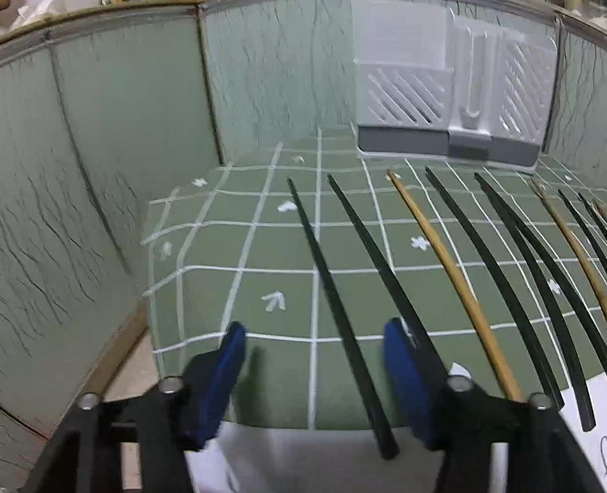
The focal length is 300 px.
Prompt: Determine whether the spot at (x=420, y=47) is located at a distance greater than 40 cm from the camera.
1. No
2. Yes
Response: 1

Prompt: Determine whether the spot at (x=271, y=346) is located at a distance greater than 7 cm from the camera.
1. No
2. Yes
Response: 2

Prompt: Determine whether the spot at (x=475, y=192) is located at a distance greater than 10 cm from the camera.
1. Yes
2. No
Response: 1

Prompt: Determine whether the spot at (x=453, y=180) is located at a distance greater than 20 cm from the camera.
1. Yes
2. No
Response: 1

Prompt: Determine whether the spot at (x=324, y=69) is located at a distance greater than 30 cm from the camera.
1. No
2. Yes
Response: 2

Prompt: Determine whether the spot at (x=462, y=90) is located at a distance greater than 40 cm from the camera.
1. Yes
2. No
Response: 2

